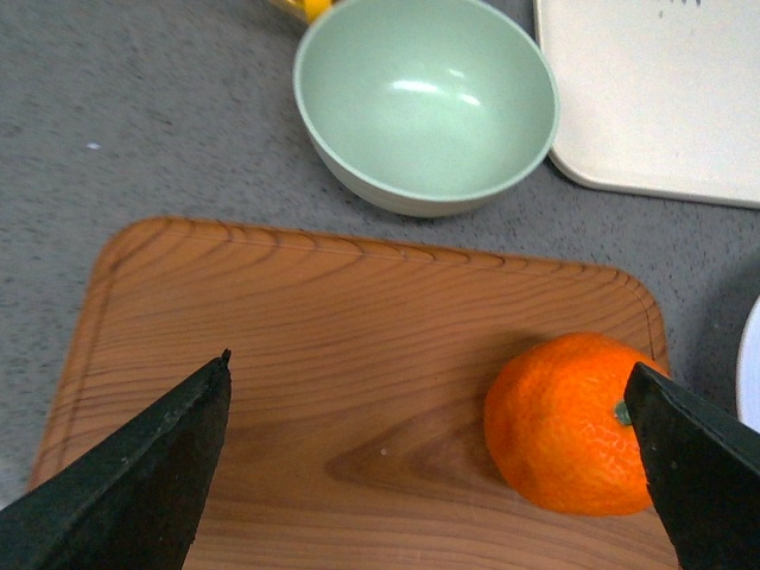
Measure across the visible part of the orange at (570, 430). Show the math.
Real size ≈ 6.8 cm
Endpoints: (562, 512), (580, 333)
Apparent size = sqrt((580 - 562)^2 + (512 - 333)^2) = 180 px
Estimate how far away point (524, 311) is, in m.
0.253
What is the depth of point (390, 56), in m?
0.280
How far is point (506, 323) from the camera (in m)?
0.250
